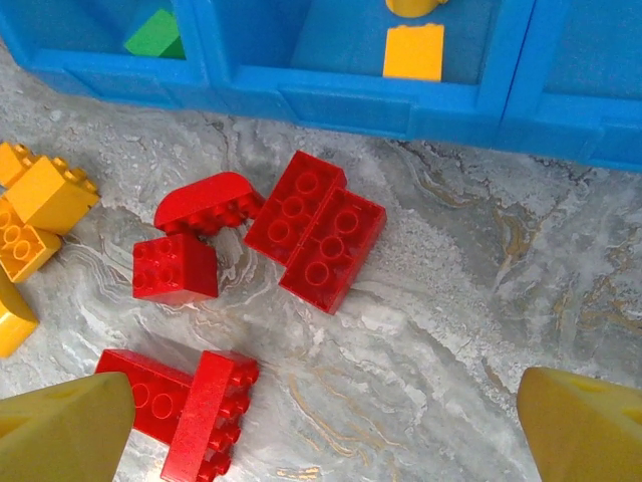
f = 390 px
Coming at the small green plastic brick at x=156, y=39 from the side nearest the gripper: is that from the left or right in the image? Right.
Is pulling the small green plastic brick at x=156, y=39 to the right in the photo a way to move it away from the stray orange brick at x=413, y=47? No.
